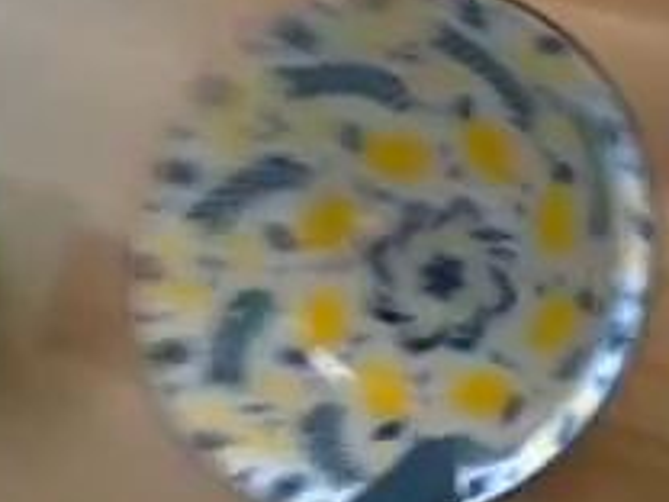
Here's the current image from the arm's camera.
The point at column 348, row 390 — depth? 26.0 centimetres
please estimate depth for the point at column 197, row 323 25.2 centimetres
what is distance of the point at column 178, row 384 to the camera 24.4 centimetres
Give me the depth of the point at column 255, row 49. 25.0 centimetres
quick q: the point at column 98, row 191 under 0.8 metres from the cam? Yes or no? yes
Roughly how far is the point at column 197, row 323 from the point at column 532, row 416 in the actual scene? 8.1 centimetres
